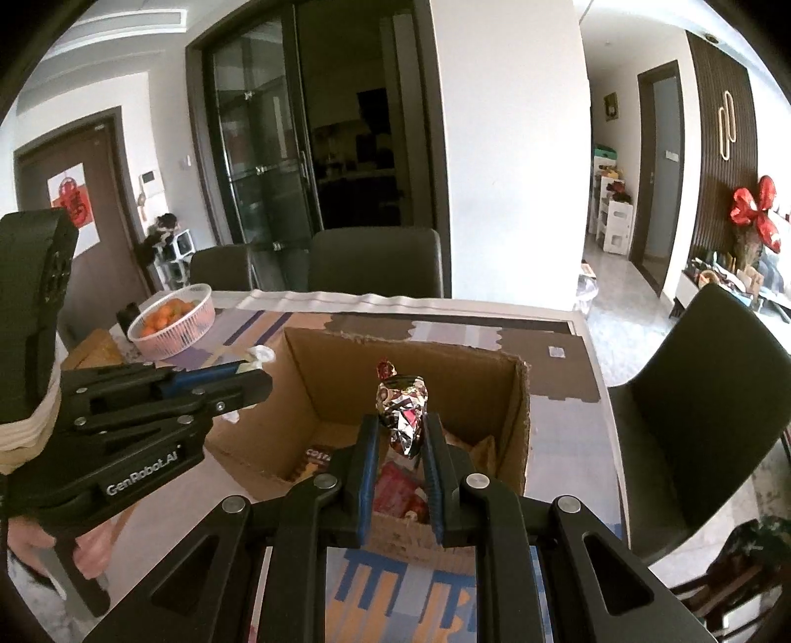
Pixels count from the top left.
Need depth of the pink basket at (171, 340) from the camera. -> Maybe 53.6 centimeters.
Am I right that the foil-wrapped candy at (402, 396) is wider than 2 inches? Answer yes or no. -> no
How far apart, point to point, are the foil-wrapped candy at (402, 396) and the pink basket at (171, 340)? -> 65.7 centimeters
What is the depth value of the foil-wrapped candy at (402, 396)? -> Maybe 11.6 centimeters.
